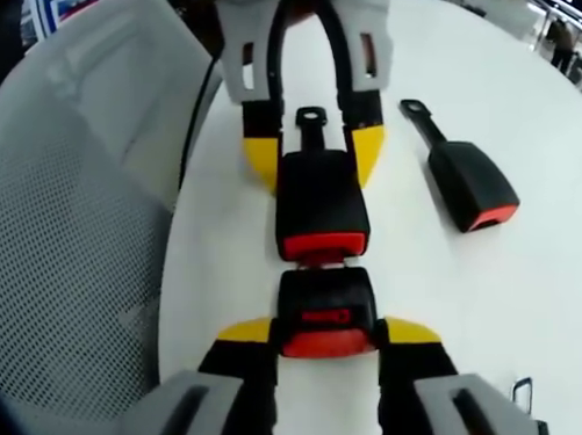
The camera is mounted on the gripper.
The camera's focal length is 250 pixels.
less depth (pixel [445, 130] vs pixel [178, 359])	Pixel [178, 359]
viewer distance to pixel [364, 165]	0.15 metres
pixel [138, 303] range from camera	0.15 metres
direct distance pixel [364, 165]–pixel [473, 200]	0.08 metres
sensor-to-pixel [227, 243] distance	0.16 metres
